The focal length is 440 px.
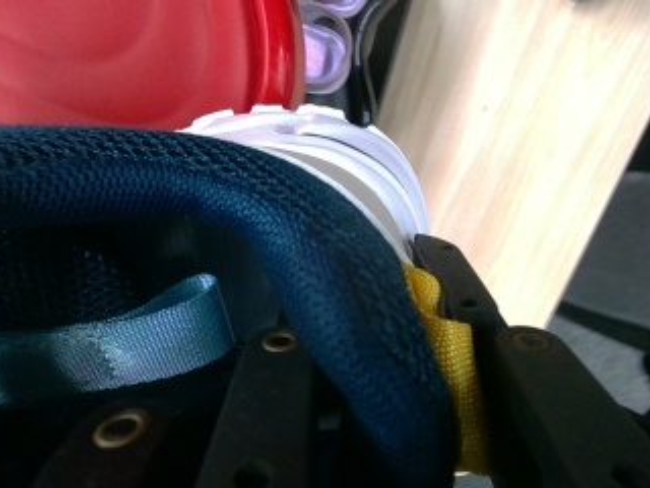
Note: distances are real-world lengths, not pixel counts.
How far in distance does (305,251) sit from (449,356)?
0.100ft

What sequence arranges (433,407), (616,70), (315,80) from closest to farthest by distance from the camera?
(433,407), (315,80), (616,70)

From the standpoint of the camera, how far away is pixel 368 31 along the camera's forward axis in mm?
371

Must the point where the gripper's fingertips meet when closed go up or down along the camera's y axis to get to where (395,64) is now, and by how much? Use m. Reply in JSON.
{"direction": "up", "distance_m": 0.199}

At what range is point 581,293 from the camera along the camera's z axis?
537 millimetres

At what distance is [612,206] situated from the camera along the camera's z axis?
1.736ft

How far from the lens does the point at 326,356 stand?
0.070 metres

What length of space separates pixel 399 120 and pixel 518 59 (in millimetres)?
133

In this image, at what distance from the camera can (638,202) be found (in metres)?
0.522

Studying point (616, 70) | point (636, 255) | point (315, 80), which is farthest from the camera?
point (636, 255)

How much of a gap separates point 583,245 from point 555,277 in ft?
0.144

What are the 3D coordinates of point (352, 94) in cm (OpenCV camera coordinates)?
(2.4, -12.8, 37.6)

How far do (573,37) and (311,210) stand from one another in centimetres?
46.9

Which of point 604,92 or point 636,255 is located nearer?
point 604,92

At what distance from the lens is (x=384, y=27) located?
18.00 inches

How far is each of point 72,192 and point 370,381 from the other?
0.058m

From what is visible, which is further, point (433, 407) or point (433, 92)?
point (433, 92)

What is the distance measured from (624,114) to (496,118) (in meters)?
0.121

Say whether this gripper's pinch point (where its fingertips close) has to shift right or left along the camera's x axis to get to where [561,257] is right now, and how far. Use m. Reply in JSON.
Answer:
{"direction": "right", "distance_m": 0.237}

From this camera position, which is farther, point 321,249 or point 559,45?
point 559,45

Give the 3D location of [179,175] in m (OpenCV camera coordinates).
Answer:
(-0.025, -0.012, 0.076)

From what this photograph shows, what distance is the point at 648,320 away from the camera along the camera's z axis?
0.510m

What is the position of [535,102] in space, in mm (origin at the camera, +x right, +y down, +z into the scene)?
(214, -144, 439)

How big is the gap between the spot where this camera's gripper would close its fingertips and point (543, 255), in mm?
410

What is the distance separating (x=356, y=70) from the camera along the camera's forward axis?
37.1 centimetres

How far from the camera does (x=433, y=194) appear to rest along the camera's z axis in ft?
1.569

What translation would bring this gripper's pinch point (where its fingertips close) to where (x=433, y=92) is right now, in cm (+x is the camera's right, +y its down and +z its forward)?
(10.2, -16.7, 34.8)
